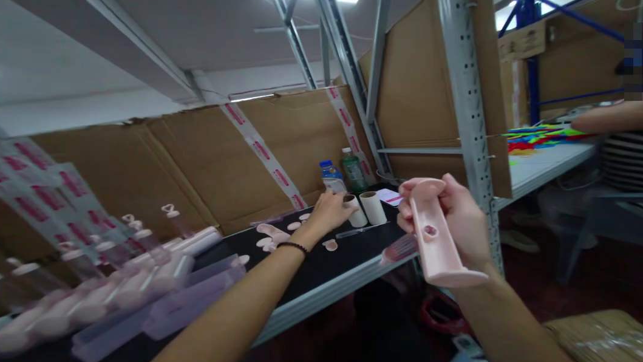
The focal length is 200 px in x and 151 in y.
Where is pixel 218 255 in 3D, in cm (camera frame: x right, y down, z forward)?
(-30.3, 29.5, 64.1)

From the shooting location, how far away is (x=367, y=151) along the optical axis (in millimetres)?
770

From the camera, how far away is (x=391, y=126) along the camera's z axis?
664 millimetres

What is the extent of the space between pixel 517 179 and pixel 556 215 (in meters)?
0.663

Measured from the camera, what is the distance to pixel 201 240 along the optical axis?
600 millimetres

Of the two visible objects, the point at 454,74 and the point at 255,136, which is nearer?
the point at 454,74

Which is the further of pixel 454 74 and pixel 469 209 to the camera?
pixel 454 74

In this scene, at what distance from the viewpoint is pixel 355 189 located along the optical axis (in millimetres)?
718

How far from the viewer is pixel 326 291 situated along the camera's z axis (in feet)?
1.110

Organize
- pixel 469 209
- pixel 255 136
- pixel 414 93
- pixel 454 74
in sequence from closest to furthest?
pixel 469 209 < pixel 454 74 < pixel 414 93 < pixel 255 136

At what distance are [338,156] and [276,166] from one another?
0.230 m

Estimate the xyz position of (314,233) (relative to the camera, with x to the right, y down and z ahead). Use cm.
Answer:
(-1.0, 11.6, 34.1)

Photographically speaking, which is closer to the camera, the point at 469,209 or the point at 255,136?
the point at 469,209

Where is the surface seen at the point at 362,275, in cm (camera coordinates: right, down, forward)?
(7.5, 22.2, 35.7)

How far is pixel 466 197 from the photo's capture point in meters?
0.186

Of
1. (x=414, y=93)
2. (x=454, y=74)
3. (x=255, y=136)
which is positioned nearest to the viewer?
(x=454, y=74)

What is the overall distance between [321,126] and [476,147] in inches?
18.97

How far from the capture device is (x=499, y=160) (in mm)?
397

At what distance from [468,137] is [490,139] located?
0.203ft

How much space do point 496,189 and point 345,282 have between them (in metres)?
0.433

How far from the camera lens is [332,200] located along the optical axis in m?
0.402

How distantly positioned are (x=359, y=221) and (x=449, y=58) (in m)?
0.481

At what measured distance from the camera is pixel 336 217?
37.7cm
